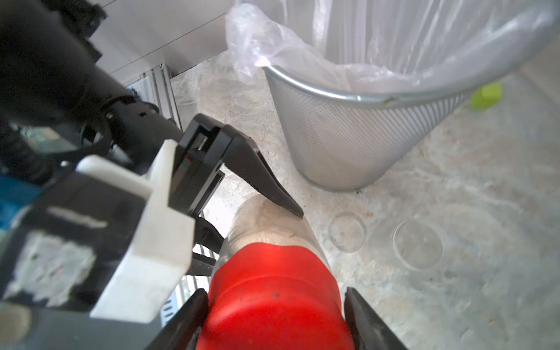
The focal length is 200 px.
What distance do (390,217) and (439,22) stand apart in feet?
0.908

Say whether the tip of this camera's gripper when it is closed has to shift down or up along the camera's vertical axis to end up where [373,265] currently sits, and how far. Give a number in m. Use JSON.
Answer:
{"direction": "down", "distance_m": 0.085}

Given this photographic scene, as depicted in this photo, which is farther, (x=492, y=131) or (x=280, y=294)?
(x=492, y=131)

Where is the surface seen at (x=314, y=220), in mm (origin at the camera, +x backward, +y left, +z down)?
(-397, -87, 66)

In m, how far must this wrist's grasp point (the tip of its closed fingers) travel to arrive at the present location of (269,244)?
0.023

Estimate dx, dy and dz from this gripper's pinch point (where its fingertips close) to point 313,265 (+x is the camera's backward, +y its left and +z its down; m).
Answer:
(-0.002, -0.020, -0.014)

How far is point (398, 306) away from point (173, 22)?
0.824m

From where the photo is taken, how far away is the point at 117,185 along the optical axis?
7.4cm

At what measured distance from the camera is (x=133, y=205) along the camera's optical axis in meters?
0.073

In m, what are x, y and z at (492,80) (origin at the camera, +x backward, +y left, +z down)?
(-0.127, -0.144, -0.063)

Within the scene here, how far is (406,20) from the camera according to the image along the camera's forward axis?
0.828ft

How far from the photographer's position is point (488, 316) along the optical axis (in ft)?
0.999

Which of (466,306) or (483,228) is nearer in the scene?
(466,306)

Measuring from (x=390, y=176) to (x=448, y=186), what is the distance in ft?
0.324

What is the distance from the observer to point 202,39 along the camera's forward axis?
0.614 m

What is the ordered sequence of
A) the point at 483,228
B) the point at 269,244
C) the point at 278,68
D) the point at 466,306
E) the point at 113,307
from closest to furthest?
the point at 113,307, the point at 269,244, the point at 278,68, the point at 466,306, the point at 483,228

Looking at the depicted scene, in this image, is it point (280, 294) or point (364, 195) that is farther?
point (364, 195)

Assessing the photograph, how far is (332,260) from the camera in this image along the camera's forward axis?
0.370 m

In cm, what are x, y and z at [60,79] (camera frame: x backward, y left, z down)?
(-11.0, 11.9, -5.6)

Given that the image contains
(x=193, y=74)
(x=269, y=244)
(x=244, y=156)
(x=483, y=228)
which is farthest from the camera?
(x=193, y=74)

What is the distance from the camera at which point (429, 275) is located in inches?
13.16

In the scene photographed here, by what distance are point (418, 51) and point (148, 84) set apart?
686 mm

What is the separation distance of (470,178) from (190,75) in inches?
28.55

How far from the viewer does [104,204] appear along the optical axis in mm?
66

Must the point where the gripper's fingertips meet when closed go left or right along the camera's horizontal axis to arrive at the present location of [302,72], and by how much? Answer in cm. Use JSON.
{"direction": "right", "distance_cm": 2.6}

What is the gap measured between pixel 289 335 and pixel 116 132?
0.521ft

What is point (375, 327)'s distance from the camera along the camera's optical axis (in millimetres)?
68
